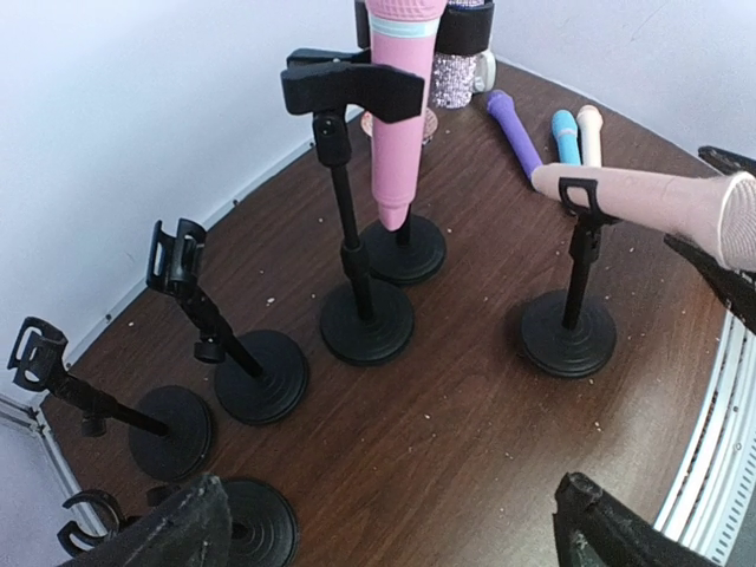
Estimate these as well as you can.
From the tips of the fingers, how far is it to the pink microphone at (x=403, y=24)?
(A) 2.2 in
(B) 4.1 in
(C) 1.2 in
(D) 7.6 in

(D)

How far sideways must you move the gripper to be aligned with the close stand at (x=568, y=331)?
(A) right by 7.6 in
(B) left by 7.6 in

(A)

Estimate how far from the lens the close stand at (x=568, y=331) is.
(A) 2.4 in
(B) 8.5 in
(C) 15.9 in
(D) 4.6 in

(C)

